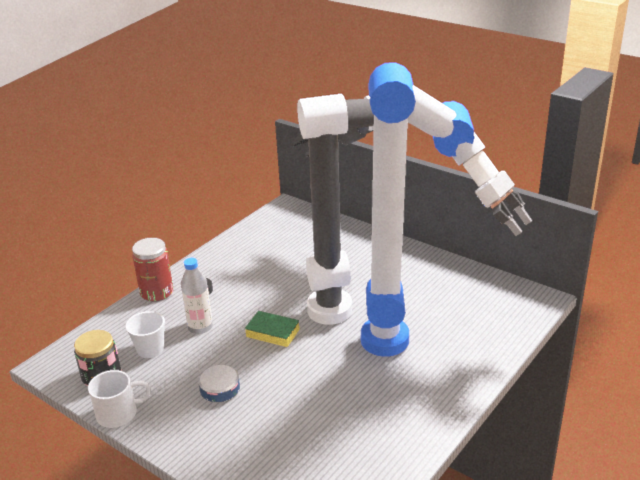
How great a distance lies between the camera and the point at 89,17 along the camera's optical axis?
5.987m

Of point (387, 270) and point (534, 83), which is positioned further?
point (534, 83)

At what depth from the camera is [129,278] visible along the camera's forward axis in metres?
3.450

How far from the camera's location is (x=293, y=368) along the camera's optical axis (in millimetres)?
1756

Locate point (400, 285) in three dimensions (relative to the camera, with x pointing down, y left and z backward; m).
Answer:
(0.098, -0.173, -1.734)

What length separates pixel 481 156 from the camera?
163.4 cm

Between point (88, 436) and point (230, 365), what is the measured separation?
3.754 feet

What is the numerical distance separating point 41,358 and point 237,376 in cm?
47.1

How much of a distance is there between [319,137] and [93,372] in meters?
0.683

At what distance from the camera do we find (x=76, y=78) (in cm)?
545.9

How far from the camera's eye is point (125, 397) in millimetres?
1608

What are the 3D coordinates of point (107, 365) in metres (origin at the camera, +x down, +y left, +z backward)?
(0.265, 0.448, -1.704)

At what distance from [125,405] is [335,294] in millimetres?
531

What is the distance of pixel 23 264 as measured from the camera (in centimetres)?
357.3

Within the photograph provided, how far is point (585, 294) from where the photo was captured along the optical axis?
323.3 centimetres

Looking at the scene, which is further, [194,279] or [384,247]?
[194,279]

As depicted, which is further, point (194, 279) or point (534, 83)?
point (534, 83)
